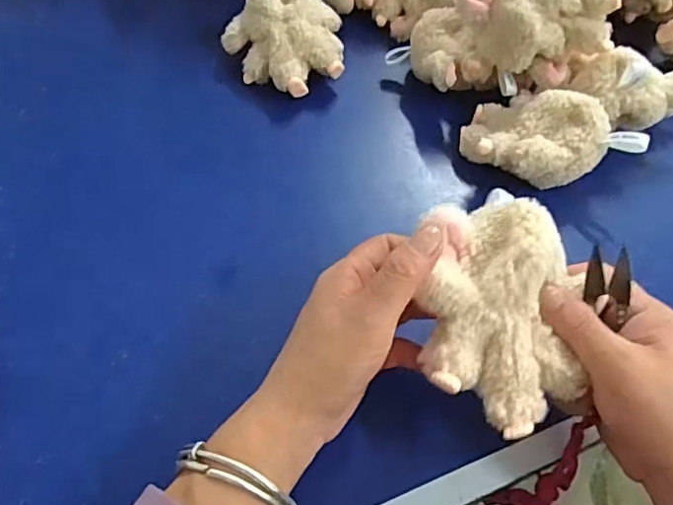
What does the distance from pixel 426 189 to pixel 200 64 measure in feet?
0.872

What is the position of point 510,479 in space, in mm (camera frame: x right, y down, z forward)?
(107, 139, 345)

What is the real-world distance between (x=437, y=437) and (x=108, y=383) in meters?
0.216

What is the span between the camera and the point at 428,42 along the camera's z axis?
51.2 cm

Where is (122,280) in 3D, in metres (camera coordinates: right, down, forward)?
(-0.160, 0.021, 0.423)

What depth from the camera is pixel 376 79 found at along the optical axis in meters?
0.554

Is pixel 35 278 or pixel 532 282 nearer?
pixel 532 282

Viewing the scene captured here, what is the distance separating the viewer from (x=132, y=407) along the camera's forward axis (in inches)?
14.38

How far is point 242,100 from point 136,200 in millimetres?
146

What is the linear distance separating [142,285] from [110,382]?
0.255ft

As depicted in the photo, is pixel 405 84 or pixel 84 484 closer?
pixel 84 484

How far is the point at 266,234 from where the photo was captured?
1.490ft

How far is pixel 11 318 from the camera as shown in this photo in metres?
0.396

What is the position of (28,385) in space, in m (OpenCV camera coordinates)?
(-0.199, 0.086, 0.367)

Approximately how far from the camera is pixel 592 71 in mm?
458

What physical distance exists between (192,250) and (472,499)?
0.266 meters

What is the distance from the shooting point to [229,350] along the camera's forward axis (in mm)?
394

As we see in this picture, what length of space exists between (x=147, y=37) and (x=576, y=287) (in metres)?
0.496

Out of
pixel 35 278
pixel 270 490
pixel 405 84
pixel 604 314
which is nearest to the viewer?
pixel 270 490

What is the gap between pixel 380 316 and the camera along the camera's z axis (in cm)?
28.5

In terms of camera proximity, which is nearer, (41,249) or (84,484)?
(84,484)

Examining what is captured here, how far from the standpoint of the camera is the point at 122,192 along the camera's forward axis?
0.470m

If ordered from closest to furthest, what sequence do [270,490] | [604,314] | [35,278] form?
[270,490], [604,314], [35,278]
